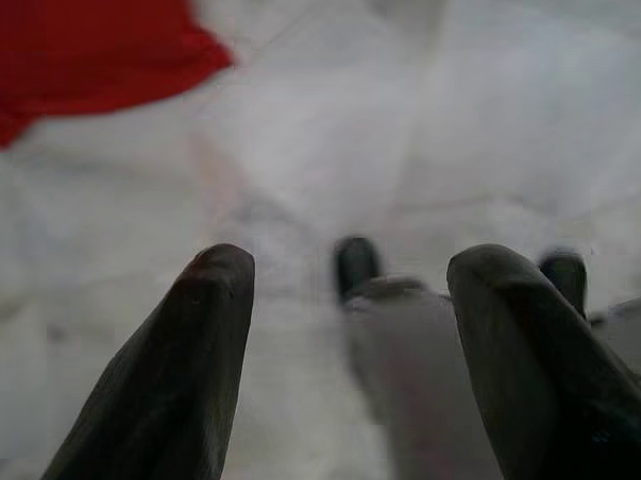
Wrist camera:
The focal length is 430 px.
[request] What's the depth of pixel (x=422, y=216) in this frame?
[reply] ~615mm
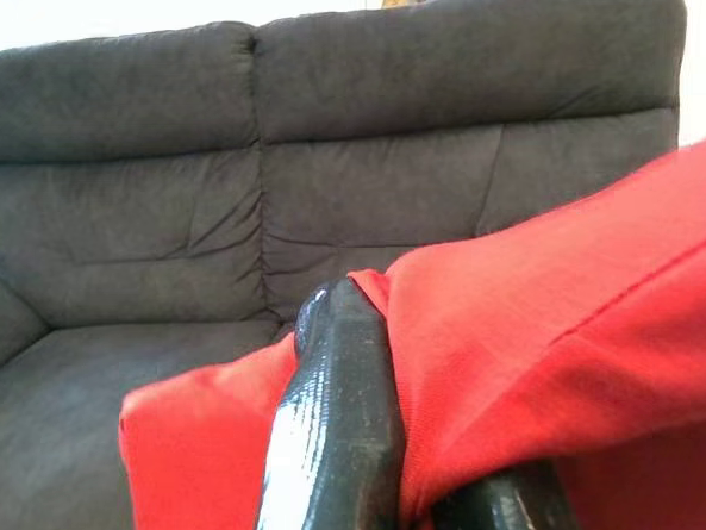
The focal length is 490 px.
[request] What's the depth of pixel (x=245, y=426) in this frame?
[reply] ~87mm
